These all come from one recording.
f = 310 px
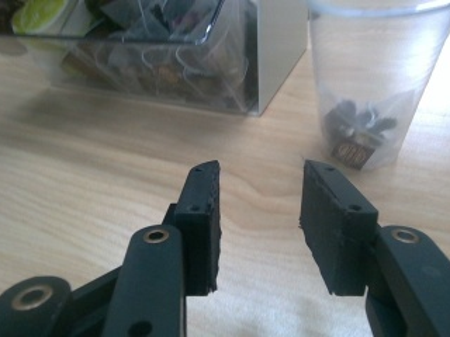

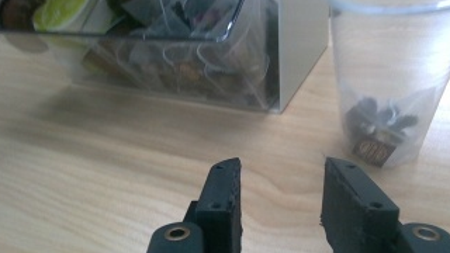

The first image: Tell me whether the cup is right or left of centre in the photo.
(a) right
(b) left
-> a
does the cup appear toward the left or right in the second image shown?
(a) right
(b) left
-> a
